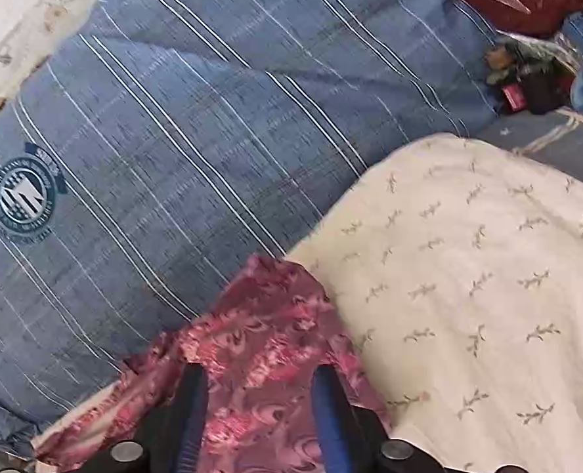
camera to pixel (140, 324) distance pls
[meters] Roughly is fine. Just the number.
0.52
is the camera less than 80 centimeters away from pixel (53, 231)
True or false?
True.
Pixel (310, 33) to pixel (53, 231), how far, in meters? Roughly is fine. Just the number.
0.42
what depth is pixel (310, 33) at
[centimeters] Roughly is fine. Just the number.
46
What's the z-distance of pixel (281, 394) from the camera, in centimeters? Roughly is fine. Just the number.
32
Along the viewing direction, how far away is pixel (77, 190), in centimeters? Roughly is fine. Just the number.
47
